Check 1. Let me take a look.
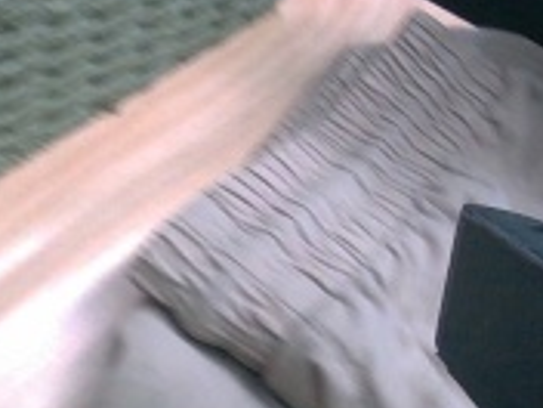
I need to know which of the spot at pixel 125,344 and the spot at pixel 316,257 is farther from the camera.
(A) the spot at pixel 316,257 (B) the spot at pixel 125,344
(A)
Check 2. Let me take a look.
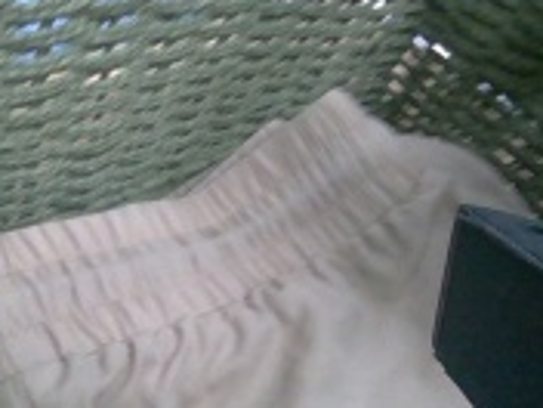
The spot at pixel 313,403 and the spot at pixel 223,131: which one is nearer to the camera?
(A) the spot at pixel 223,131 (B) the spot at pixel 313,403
(B)
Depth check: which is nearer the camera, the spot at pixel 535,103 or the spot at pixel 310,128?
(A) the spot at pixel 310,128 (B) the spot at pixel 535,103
(A)
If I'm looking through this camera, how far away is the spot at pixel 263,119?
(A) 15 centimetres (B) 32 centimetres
(B)
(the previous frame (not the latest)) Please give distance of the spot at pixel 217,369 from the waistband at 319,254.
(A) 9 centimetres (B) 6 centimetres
(B)
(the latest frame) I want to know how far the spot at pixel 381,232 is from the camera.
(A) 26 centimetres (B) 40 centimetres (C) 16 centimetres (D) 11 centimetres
(A)
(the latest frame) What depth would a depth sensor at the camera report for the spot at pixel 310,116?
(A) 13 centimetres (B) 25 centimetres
(B)
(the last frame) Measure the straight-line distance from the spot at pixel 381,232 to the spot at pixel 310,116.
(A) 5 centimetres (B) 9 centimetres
(A)
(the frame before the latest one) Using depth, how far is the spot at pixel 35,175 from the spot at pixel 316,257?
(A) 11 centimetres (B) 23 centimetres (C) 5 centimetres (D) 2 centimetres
(A)
